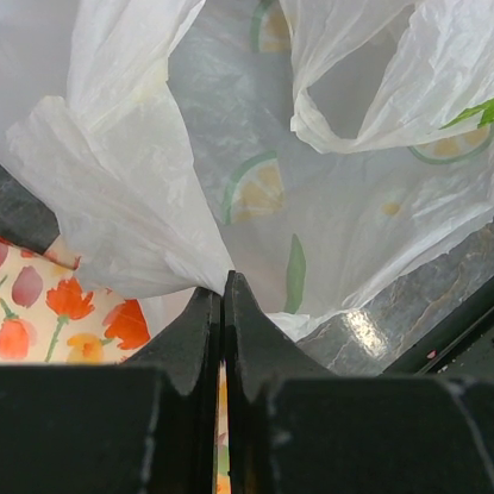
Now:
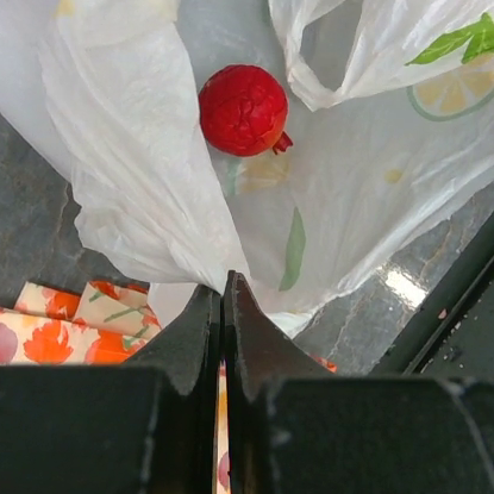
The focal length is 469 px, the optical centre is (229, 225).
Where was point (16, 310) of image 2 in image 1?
[45, 257]
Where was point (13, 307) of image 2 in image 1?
[43, 254]
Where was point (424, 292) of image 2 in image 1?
[422, 330]
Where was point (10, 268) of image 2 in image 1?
[47, 215]
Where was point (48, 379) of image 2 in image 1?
on the gripper
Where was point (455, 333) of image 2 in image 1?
[440, 374]
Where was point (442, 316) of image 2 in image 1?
[430, 356]
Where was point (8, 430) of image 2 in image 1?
on the gripper
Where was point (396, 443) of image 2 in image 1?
on the gripper
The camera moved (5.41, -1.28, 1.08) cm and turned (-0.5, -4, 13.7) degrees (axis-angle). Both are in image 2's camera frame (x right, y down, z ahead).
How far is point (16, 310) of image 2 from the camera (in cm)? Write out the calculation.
In image 1: (45, 257)
Lens distortion: small
Without the rotation = (45, 257) rotated by (0.5, 4, -13.7) degrees = (94, 290)
Shift in x = 94 - 16 = 78 px
Pixels from centre = 94 - 229 = -135 px
Depth = (focal length · move right - pixels from centre · move ahead) / shift = (469 · 5.41 - (-135) · 1.08) / 78 = (2537.29 - (-145.8)) / 78 = 2683.09 / 78 = 34.4 cm
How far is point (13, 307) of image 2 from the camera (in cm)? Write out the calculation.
In image 1: (43, 254)
Lens distortion: small
Without the rotation = (43, 254) rotated by (0.5, 4, -13.7) degrees = (91, 288)
Shift in x = 91 - 13 = 78 px
Pixels from centre = 91 - 229 = -138 px
Depth = (focal length · move right - pixels from centre · move ahead) / shift = (469 · 5.41 - (-138) · 1.08) / 78 = (2537.29 - (-149.04)) / 78 = 2686.33 / 78 = 34.4 cm
